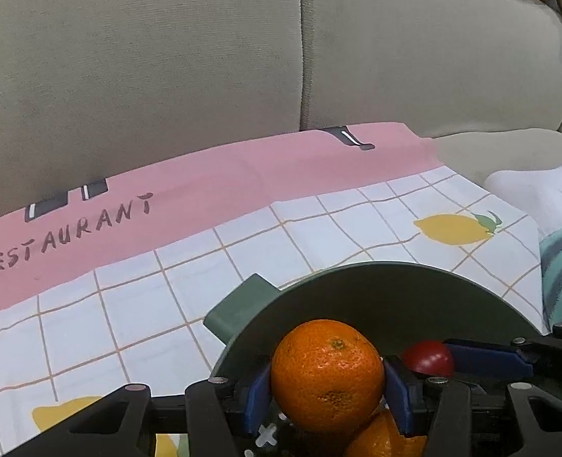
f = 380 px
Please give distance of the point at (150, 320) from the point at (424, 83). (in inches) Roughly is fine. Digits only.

18

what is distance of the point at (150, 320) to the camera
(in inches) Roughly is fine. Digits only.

9

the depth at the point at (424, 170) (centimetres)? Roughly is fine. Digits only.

39

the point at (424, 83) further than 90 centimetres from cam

no

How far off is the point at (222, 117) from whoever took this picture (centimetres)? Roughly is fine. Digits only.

37

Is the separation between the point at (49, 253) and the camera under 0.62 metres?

yes

